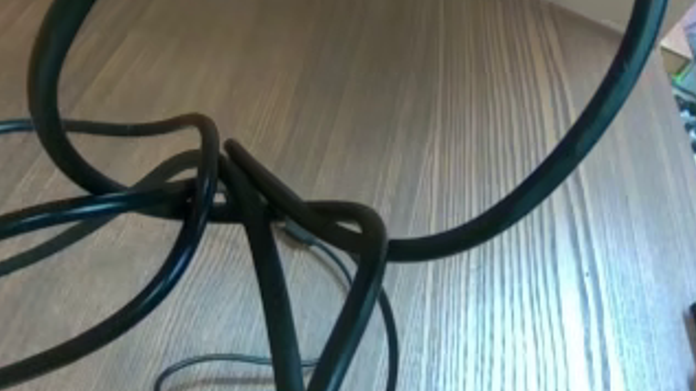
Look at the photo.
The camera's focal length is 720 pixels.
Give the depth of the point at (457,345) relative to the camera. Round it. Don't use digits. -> Forty-six centimetres.
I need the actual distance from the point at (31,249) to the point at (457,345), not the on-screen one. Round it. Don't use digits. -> Twenty-seven centimetres.
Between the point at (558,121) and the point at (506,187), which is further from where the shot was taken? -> The point at (558,121).
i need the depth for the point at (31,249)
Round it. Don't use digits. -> Thirty-nine centimetres.
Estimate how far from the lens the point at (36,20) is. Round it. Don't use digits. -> Fifty-one centimetres.
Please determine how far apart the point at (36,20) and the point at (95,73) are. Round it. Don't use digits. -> Six centimetres.
